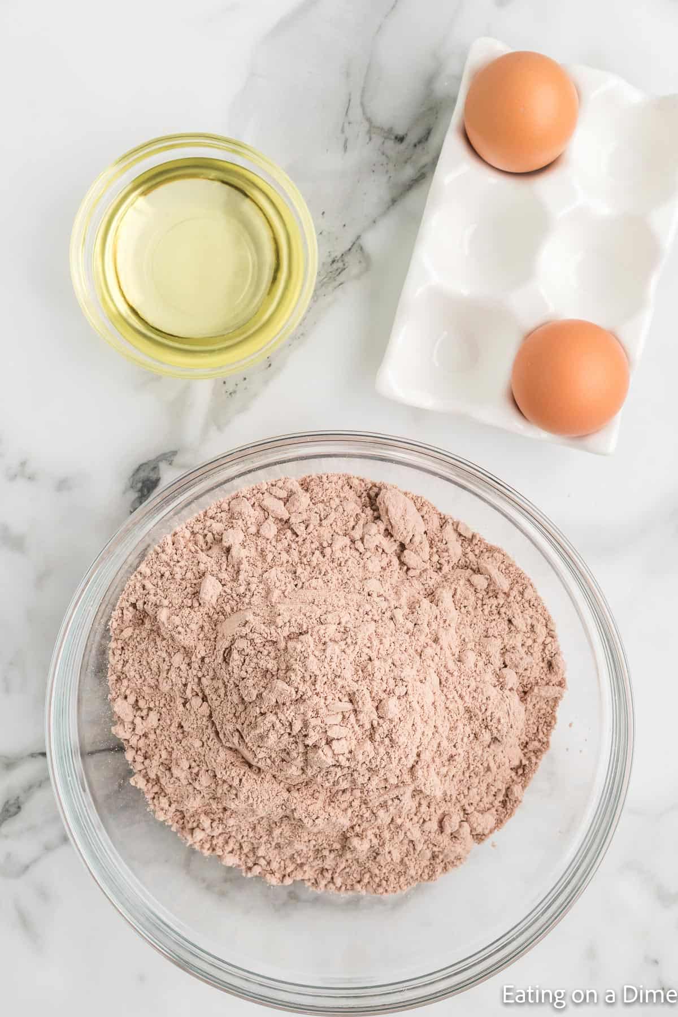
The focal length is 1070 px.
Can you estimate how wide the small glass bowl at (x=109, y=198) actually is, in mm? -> 96
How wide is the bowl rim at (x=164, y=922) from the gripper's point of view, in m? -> 0.224
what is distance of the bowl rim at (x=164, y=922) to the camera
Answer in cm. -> 41.2
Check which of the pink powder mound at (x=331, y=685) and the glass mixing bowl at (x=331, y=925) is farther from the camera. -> glass mixing bowl
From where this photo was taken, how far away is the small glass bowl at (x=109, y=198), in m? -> 0.425
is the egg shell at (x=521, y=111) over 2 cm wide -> Yes.
